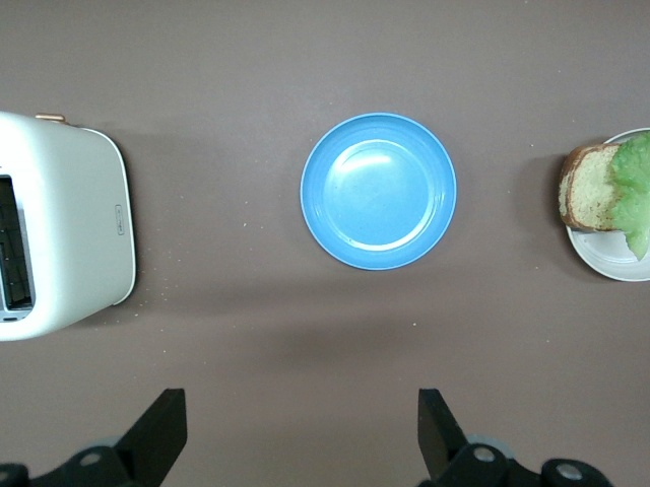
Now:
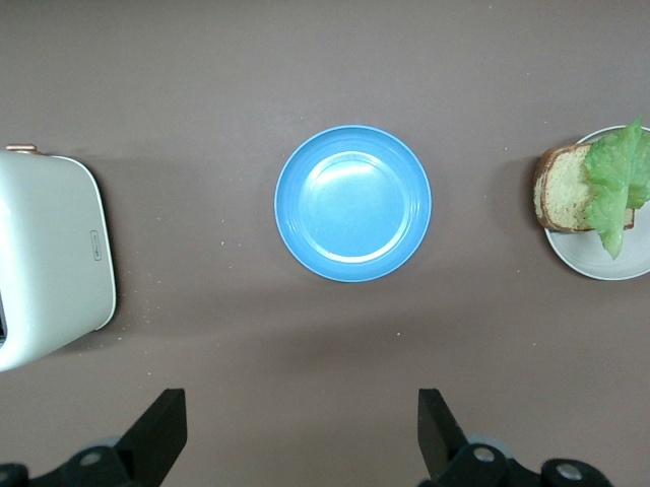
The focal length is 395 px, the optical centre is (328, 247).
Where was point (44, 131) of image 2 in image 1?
[71, 103]
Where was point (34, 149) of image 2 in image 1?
[62, 120]
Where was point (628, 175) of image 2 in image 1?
out of view
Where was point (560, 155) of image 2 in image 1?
[588, 154]
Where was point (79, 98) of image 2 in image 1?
[108, 72]
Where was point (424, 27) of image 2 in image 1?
[458, 18]
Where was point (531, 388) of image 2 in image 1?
[542, 384]
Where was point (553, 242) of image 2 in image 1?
[574, 241]
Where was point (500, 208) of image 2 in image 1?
[523, 204]
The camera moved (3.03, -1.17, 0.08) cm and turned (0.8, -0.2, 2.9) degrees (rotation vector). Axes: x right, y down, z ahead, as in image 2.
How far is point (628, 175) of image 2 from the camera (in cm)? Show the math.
Same point in image 1: out of view, so can't triangulate
Depth ≈ 45.4 cm
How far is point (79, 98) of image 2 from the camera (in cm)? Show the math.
Same point in image 1: (108, 72)
Lens distortion: small
With the camera's turn undone = (108, 72) rotated by (-0.8, 0.2, -2.9) degrees = (103, 90)
Parallax in x = 103 - 79 = 24 px
Pixels from centre = 103 - 328 = -225 px
Depth = (focal length × move right - pixels from centre × move ahead) / parallax = (395 × 3.03 - (-225) × 0.08) / 24 = (1196.85 - (-18)) / 24 = 1214.85 / 24 = 50.6 cm
